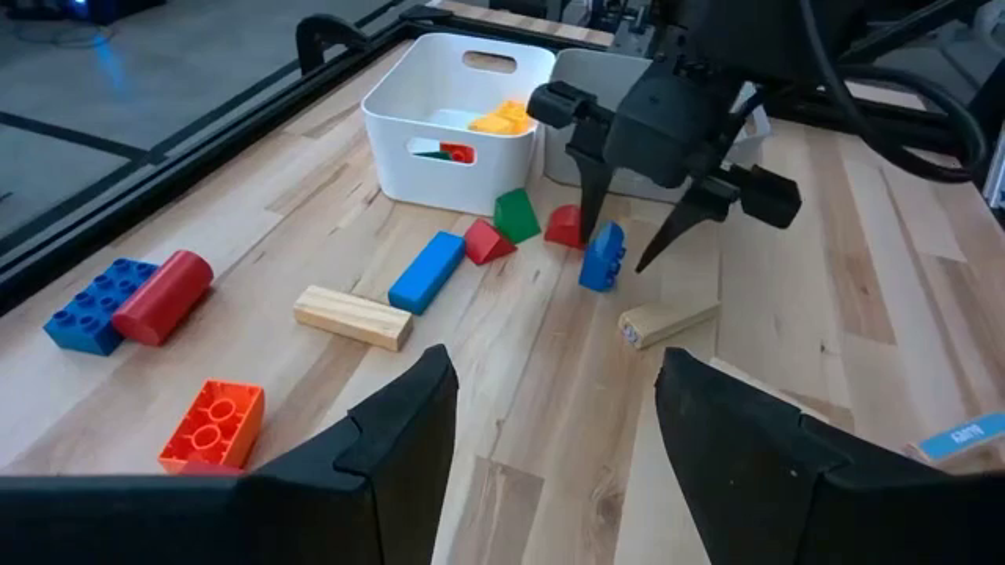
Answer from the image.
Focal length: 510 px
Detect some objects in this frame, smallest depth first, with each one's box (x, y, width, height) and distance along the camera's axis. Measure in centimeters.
1. orange toy brick: [159, 380, 106, 94]; 26.5 cm
2. blue rectangular block: [919, 413, 86, 47]; 29.5 cm
3. blue toy brick: [44, 259, 113, 97]; 30.4 cm
4. red cylinder block: [111, 250, 103, 95]; 31.0 cm
5. wooden block: [294, 286, 117, 66]; 33.3 cm
6. wooden block: [619, 301, 100, 49]; 34.9 cm
7. blue rectangular block: [389, 231, 76, 84]; 36.6 cm
8. red triangular block: [465, 218, 52, 47]; 39.6 cm
9. orange toy brick: [440, 143, 34, 20]; 41.4 cm
10. green block: [493, 188, 47, 55]; 41.9 cm
11. white plastic bin: [363, 33, 191, 182]; 55.1 cm

